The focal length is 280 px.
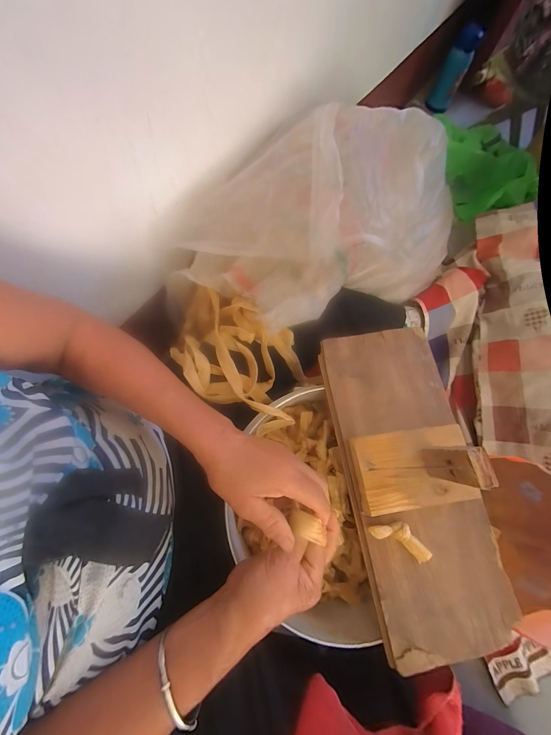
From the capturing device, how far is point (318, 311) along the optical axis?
39.7cm

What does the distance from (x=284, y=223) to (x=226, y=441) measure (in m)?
0.334

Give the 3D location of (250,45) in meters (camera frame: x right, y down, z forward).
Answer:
(-0.039, -0.495, 0.434)

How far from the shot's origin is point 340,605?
1.271ft

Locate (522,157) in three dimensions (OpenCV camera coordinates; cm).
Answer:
(69.8, -59.5, 79.8)

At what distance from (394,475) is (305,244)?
0.343 m

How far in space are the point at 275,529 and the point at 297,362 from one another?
0.289 meters

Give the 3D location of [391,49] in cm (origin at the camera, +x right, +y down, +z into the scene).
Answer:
(29.5, -80.8, 71.8)

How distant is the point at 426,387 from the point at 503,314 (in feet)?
1.405

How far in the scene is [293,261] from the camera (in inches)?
17.16

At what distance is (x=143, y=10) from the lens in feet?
0.916

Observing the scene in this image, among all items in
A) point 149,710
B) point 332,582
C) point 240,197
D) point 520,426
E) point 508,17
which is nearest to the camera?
point 149,710

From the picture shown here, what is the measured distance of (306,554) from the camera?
27.7cm

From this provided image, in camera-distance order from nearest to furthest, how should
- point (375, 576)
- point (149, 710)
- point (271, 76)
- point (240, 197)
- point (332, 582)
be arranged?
1. point (149, 710)
2. point (375, 576)
3. point (332, 582)
4. point (240, 197)
5. point (271, 76)

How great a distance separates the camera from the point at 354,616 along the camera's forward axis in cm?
36.4

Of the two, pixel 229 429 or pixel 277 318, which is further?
pixel 277 318

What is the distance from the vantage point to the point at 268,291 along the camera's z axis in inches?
17.00

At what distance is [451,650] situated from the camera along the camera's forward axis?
0.989 feet

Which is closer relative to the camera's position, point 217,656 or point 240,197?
point 217,656

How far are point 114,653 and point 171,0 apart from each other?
63.4 cm

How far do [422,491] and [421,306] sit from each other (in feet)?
1.483

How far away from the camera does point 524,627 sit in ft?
1.228

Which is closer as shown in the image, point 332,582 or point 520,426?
point 332,582
